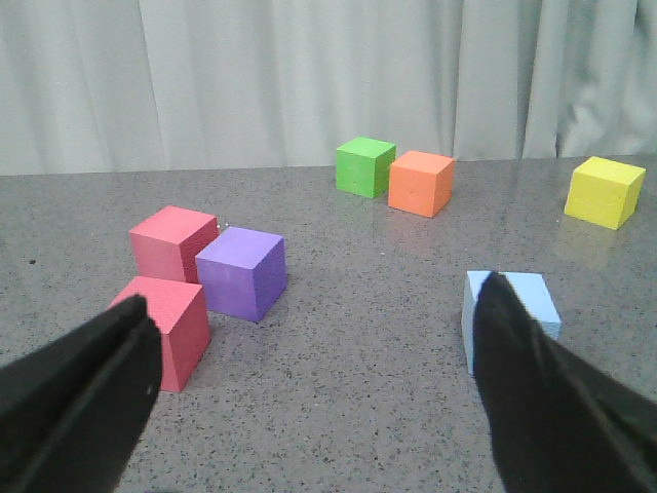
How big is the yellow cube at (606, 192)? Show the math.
Real span ≈ 7.7 cm
Endpoints: (571, 182), (636, 201)
Span in pixels = √((636 − 571)² + (201 − 182)²) = 68 px
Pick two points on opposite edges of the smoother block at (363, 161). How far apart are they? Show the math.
Real span ≈ 7.7 cm
Endpoints: (356, 193), (369, 139)
Span in pixels = √((369 − 356)² + (193 − 139)²) = 56 px
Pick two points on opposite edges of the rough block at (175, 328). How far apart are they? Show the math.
Real span ≈ 8.2 cm
Endpoints: (145, 277), (196, 362)
Span in pixels = √((196 − 145)² + (362 − 277)²) = 99 px
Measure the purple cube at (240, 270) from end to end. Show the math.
Real span ≈ 8.1 cm
Endpoints: (233, 315), (248, 230)
Span in pixels = √((248 − 233)² + (315 − 230)²) = 86 px
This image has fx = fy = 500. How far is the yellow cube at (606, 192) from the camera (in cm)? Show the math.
Distance = focal length × real span ÷ span in pixels = 500 × 7.7 ÷ 68 = 56.6 cm
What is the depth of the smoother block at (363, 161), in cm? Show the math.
Distance = focal length × real span ÷ span in pixels = 500 × 7.7 ÷ 56 = 68.8 cm
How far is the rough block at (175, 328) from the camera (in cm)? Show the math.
Distance = focal length × real span ÷ span in pixels = 500 × 8.2 ÷ 99 = 41.4 cm
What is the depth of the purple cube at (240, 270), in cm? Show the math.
Distance = focal length × real span ÷ span in pixels = 500 × 8.1 ÷ 86 = 47.1 cm
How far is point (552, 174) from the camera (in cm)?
74.1
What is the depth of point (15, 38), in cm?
69.7
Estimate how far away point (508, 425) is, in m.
0.092
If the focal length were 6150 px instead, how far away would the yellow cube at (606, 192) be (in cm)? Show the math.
Distance = focal length × real span ÷ span in pixels = 6150 × 7.7 ÷ 68 = 696.4 cm
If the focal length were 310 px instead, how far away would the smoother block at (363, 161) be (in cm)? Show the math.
Distance = focal length × real span ÷ span in pixels = 310 × 7.7 ÷ 56 = 42.6 cm
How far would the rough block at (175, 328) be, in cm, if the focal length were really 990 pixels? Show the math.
Distance = focal length × real span ÷ span in pixels = 990 × 8.2 ÷ 99 = 82.0 cm
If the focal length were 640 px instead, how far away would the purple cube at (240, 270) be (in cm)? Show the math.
Distance = focal length × real span ÷ span in pixels = 640 × 8.1 ÷ 86 = 60.3 cm
